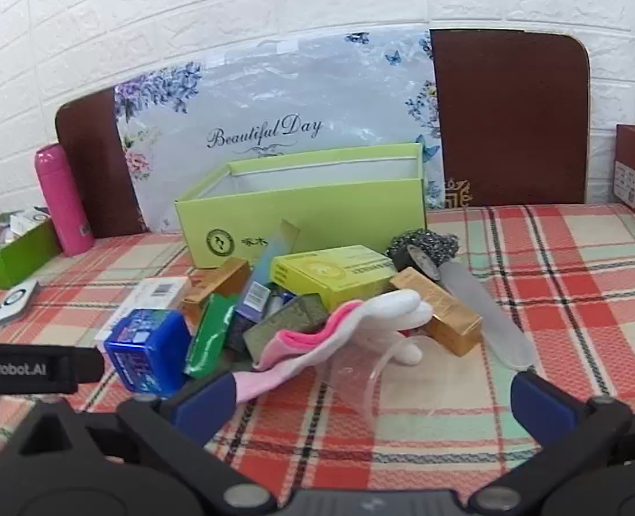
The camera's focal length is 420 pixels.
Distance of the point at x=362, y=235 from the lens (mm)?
Roughly 444mm
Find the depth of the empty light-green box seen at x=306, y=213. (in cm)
Roughly 44.4cm
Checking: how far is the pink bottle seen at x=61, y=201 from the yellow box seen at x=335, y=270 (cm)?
Roughly 55.7cm
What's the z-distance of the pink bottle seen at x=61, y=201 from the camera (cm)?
Roughly 64.1cm
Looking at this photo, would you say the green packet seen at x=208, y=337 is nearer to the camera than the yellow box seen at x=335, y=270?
Yes
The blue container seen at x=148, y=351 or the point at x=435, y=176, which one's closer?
The blue container seen at x=148, y=351
